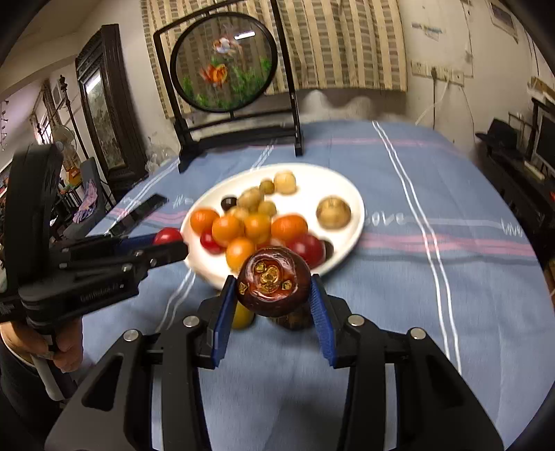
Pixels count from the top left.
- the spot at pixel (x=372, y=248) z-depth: 23.8 cm
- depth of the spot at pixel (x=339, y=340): 6.7 cm
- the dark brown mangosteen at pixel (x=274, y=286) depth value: 10.7 cm
